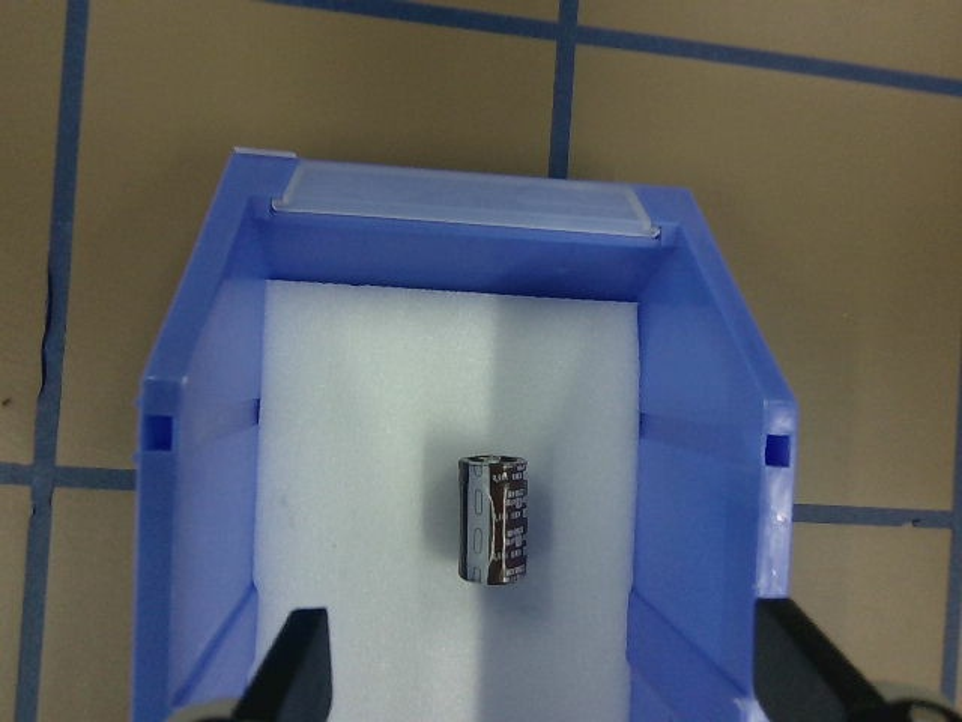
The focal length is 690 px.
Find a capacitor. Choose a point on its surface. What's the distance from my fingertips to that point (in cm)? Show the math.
Where the fingertips would meet: pixel (536, 618), depth: about 16.0 cm
Capacitor: pixel (492, 482), depth: about 30.0 cm
Ahead = object depth - fingertip depth = 30.0 - 16.0 = 14.0 cm
Right of the fingertips: about -1.0 cm
Down from the fingertips: about -0.6 cm
Distance = sqrt(ahead^2 + right^2 + down^2) = sqrt(14.0^2 + (-1.0)^2 + (-0.6)^2) = 14.0 cm
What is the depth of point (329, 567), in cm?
31.7
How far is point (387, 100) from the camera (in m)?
0.336
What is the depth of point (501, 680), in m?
0.326
